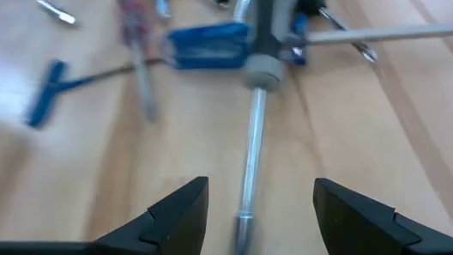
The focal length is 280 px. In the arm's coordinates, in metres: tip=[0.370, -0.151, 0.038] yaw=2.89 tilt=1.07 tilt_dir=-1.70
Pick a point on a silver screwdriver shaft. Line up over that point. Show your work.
Silver screwdriver shaft: pixel (246, 200)
Where the gripper would land: (272, 223)
Error right in the image ~ -0.010 m
Error up in the image ~ 0.011 m
Image right, in the arm's axes = (cos(yaw), sin(yaw)) = (cos(2.89), sin(2.89)) = (-0.969, 0.249)
Image up, in the arm's axes = (-sin(yaw), cos(yaw)) = (-0.249, -0.969)
Move = error right * image right + error up * image up = -0.010 * (-0.969, 0.249) + 0.011 * (-0.249, -0.969) = (0.007, -0.013) m
Goal = tip + move = (0.370, -0.151) + (0.007, -0.013) = (0.377, -0.164) m
Length of the move = sqrt(0.007**2 + (-0.013)**2) = 0.015 m
Lined up already (within 0.02 m)? 0.015 < 0.02, so yes
